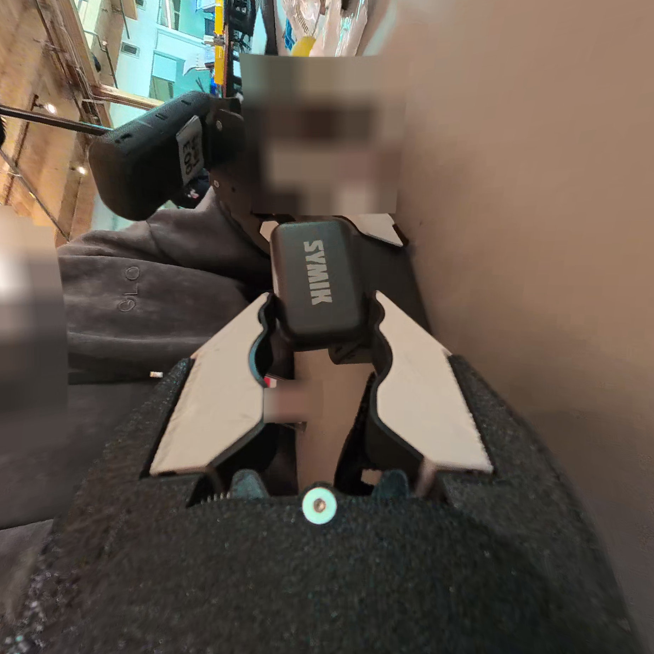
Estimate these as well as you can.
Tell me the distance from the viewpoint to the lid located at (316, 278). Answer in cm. 14.6 cm.
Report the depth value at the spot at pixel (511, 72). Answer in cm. It's roughly 12.7 cm from the lens.
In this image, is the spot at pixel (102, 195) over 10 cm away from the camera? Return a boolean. True
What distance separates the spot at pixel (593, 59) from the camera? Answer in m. Depth: 0.100 m.
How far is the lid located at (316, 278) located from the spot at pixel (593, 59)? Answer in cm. About 12.8 cm, straight-line.
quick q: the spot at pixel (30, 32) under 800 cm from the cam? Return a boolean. True
